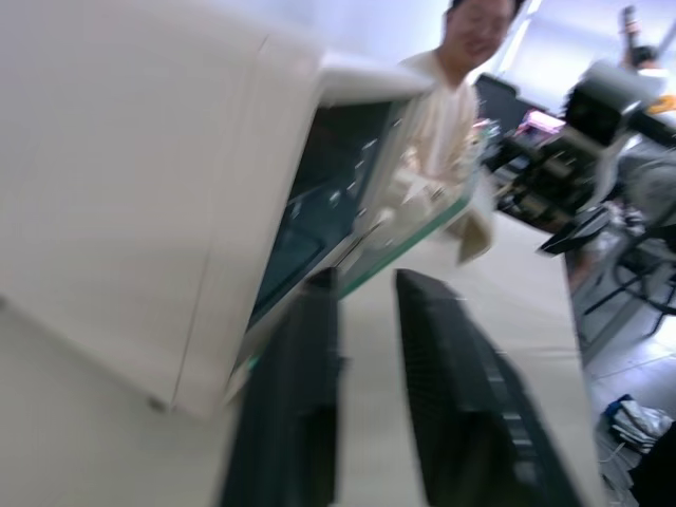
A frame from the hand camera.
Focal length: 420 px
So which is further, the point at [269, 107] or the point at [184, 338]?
The point at [184, 338].
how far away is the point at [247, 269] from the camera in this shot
About 142 millimetres.
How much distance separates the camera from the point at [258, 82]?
About 120 millimetres.
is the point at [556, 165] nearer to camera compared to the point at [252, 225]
Nope.
